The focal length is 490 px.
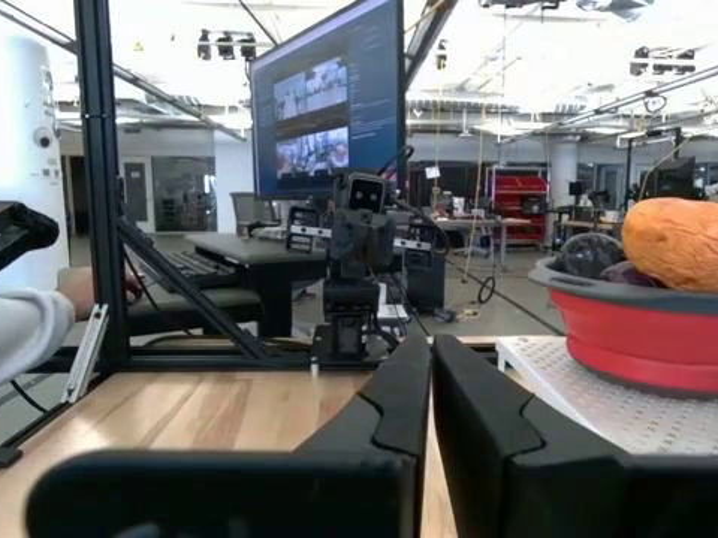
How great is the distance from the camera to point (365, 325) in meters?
0.79

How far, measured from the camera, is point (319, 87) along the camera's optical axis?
1.17 meters

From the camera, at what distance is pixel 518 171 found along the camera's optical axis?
218.24 inches

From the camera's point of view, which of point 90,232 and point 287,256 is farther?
point 287,256

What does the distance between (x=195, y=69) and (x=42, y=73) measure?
5.369 ft

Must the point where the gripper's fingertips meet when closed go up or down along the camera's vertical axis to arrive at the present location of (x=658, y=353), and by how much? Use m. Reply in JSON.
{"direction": "down", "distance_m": 0.037}

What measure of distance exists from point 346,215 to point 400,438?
543 mm

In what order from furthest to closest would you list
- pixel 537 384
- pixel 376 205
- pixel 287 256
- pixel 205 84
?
pixel 205 84 > pixel 287 256 > pixel 376 205 > pixel 537 384

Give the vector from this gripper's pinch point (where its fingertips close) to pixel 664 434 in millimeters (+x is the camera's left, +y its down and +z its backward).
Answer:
(-164, 79, -165)

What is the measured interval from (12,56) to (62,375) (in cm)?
384.9

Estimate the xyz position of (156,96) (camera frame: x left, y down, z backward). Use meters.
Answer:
(2.103, -1.803, -5.148)

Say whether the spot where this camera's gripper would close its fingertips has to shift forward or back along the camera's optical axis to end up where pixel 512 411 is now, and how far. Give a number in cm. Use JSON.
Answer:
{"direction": "back", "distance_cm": 4.1}

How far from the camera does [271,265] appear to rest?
103.6cm

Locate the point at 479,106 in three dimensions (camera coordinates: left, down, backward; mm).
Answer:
(-1358, -1821, -5345)

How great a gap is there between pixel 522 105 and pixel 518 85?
22.6 centimetres

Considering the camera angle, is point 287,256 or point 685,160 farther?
point 685,160

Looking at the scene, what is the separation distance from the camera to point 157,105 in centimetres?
537.6

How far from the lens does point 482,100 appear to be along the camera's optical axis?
5.26 m

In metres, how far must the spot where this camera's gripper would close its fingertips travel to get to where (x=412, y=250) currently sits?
0.53

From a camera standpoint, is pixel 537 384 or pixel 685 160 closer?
pixel 537 384

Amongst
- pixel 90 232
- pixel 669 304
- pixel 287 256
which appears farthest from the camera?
pixel 287 256

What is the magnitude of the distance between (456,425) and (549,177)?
601.6 cm

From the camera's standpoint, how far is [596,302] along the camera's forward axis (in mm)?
315

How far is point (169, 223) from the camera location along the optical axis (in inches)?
223.06

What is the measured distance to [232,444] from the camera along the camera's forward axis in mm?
544

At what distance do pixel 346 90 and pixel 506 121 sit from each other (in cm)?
480.2

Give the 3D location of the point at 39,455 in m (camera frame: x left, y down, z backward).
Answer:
(0.335, 0.196, -0.525)
